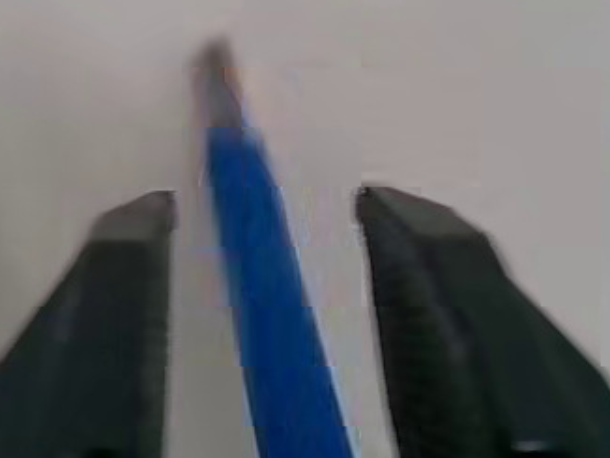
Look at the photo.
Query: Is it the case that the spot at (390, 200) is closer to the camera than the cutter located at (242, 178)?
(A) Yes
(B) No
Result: (A) Yes
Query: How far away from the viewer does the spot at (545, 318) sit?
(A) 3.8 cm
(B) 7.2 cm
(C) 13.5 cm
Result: (B) 7.2 cm
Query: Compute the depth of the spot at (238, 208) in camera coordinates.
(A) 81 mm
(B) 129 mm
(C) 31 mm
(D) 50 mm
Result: (B) 129 mm
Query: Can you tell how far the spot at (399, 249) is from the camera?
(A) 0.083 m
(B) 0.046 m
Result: (A) 0.083 m
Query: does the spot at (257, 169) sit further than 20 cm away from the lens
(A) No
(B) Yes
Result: (A) No
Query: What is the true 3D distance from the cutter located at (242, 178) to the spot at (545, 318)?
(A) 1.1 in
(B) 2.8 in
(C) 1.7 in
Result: (B) 2.8 in
